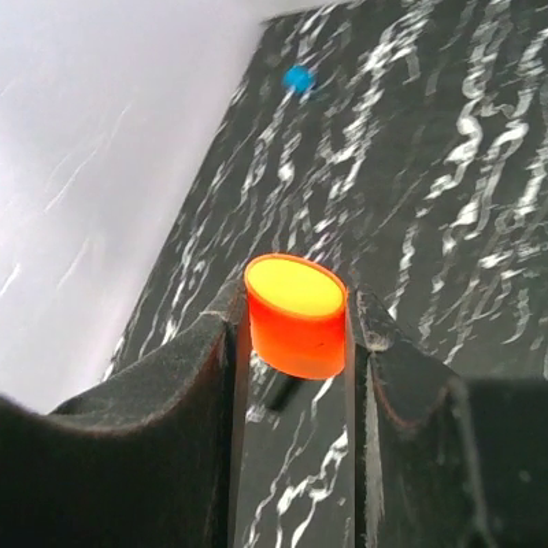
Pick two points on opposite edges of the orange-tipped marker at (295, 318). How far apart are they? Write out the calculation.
True span ~ 2.9 cm
Endpoints: (295, 256), (295, 376)
Apparent span = 376 - 256 = 120 px
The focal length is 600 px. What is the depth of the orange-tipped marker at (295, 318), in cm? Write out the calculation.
Depth = focal length * true span / apparent span = 600 * 2.9 / 120 = 14.5 cm
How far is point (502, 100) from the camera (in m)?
0.503
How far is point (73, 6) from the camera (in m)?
0.687
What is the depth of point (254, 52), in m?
0.832
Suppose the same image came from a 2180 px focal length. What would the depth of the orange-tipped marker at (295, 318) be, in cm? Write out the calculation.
Depth = focal length * true span / apparent span = 2180 * 2.9 / 120 = 52.7 cm
